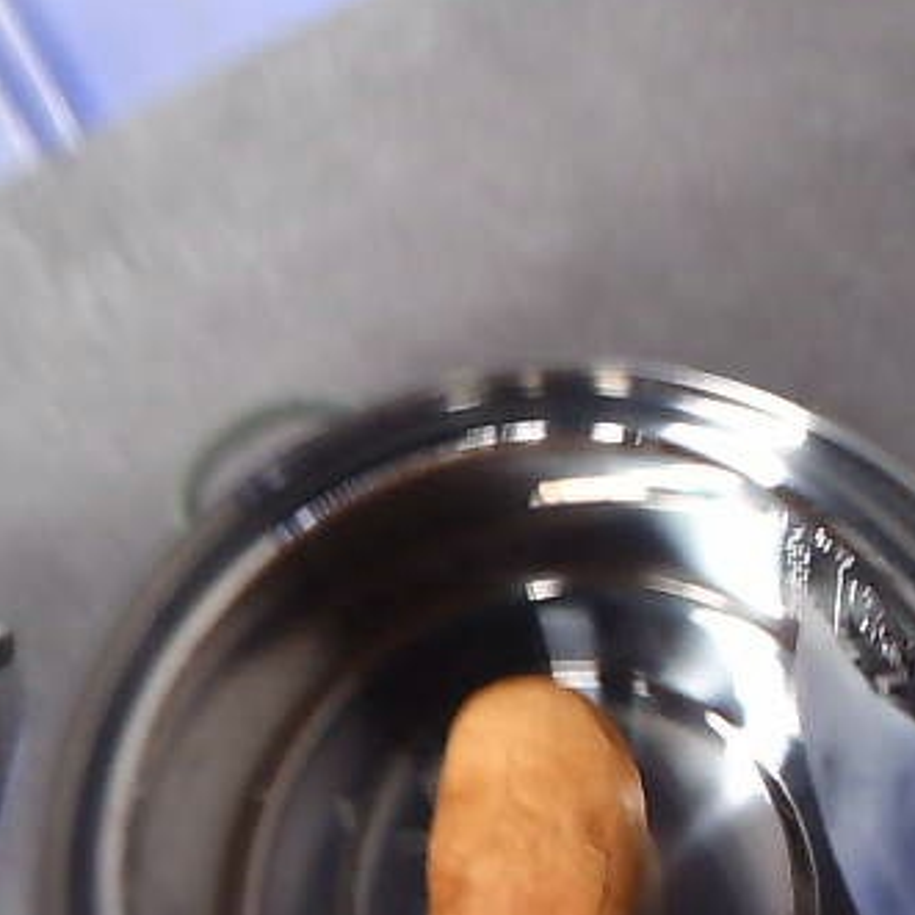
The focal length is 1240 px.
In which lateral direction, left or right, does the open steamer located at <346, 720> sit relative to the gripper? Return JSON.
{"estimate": "left"}
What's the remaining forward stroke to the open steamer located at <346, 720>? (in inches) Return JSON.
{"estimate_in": 8.3}
